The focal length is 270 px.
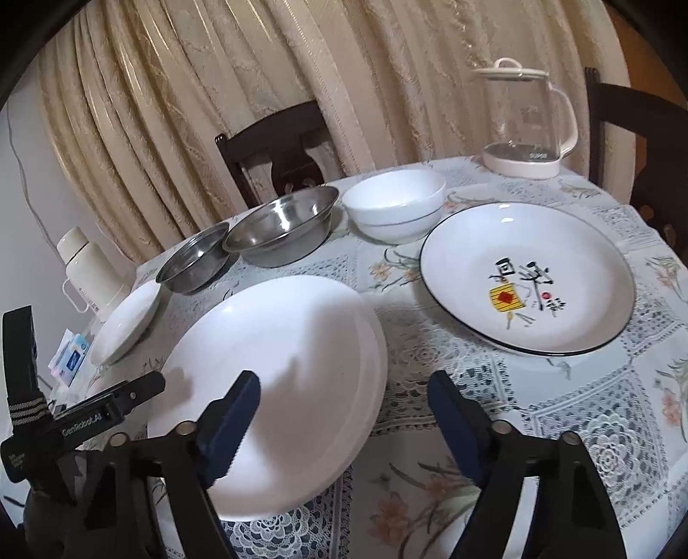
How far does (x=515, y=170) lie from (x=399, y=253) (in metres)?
0.266

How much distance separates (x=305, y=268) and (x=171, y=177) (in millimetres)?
748

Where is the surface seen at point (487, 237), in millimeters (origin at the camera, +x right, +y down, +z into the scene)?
(132, -61, 217)

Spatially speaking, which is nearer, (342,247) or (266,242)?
(266,242)

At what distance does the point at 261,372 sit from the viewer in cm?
20.4

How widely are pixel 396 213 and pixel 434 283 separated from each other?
0.089m

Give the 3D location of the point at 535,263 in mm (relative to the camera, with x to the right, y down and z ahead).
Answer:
(165, -34, 185)

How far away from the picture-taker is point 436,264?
19.2 cm

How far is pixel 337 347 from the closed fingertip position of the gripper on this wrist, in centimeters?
7.0

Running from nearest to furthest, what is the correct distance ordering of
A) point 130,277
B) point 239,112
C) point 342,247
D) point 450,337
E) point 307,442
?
1. point 307,442
2. point 450,337
3. point 342,247
4. point 130,277
5. point 239,112

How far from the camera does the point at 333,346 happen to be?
20.1 centimetres

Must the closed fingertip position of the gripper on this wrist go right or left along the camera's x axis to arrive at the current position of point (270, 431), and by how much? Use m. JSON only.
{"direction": "left", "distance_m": 0.053}

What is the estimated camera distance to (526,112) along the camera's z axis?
0.955ft

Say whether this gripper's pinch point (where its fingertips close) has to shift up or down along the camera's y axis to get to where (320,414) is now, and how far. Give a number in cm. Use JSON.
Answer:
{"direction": "down", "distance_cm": 3.7}

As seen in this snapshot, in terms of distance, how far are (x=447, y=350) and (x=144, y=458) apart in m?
0.174

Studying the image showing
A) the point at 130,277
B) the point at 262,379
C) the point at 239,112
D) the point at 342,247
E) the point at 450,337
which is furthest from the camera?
the point at 239,112

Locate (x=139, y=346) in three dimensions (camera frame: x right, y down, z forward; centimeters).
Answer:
(-31.0, 6.6, 30.6)

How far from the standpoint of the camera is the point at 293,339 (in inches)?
8.73

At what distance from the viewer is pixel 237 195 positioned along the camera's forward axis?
0.788 metres

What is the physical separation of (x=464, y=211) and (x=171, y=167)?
865mm

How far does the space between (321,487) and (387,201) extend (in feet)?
0.994

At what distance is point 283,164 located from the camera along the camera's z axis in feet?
2.299

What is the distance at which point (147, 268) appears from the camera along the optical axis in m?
0.574

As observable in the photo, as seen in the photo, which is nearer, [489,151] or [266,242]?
[266,242]

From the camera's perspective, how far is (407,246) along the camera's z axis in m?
0.268

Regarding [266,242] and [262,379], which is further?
[266,242]

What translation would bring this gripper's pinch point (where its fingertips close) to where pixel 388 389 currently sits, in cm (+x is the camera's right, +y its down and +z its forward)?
(2.6, 1.8, 3.1)
